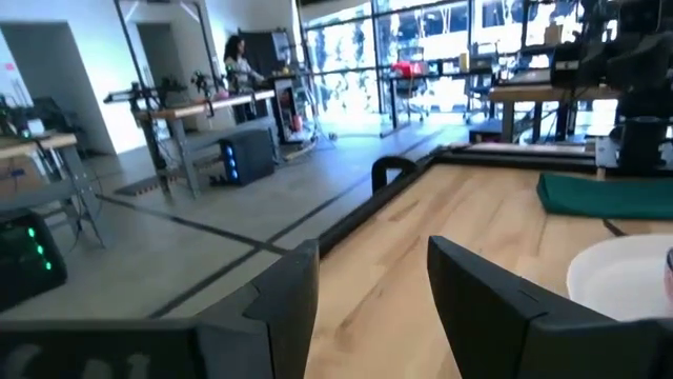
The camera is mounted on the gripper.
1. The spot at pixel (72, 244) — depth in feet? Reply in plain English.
Approximately 8 ft.
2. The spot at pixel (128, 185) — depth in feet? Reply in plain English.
Approximately 12 ft.
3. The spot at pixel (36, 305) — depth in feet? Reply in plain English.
Approximately 6 ft.
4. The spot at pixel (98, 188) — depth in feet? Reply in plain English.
Approximately 12 ft.
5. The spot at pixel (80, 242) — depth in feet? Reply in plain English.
Approximately 8 ft.
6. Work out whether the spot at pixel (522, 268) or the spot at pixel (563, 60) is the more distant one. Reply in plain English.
My answer is the spot at pixel (563, 60).
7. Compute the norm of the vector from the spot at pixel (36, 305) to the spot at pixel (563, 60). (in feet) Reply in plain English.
That's roughly 8 ft.
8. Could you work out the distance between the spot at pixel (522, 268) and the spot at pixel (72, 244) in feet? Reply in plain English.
10 ft or so.
